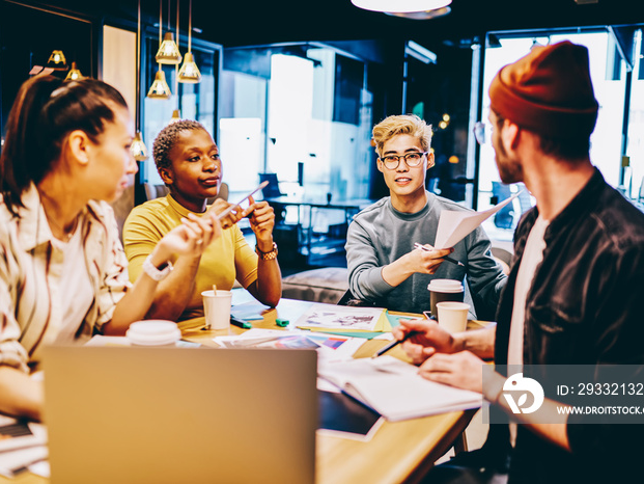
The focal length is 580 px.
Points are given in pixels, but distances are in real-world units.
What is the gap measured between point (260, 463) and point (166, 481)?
0.47 ft

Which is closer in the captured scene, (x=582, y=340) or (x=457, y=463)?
(x=582, y=340)

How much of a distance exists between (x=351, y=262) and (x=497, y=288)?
0.63 m

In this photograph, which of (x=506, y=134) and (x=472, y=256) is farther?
(x=472, y=256)

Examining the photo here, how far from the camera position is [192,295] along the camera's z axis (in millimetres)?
2093

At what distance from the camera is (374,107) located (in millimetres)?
8880

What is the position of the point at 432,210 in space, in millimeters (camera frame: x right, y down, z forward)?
(508, -145, 2636)

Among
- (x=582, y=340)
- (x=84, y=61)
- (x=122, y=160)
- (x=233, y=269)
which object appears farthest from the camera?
(x=84, y=61)

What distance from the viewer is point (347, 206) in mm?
7580

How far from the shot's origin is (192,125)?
229 cm

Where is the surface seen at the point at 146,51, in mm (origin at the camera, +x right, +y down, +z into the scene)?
(-1997, -2168, 6542)

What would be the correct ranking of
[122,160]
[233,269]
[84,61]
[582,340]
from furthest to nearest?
[84,61] > [233,269] > [122,160] > [582,340]

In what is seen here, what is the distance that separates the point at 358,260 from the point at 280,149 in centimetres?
612

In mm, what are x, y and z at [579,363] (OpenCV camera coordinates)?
(529, 249, 1188)

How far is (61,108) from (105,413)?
85cm

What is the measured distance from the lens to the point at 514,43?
6768 millimetres

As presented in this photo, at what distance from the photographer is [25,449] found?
95 cm

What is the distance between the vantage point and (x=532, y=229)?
157 centimetres

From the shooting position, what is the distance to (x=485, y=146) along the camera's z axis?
20.4 ft

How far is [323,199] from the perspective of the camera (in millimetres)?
9282

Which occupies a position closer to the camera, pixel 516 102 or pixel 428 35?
pixel 516 102

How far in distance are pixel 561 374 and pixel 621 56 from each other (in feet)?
21.8

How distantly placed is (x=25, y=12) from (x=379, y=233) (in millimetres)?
4469
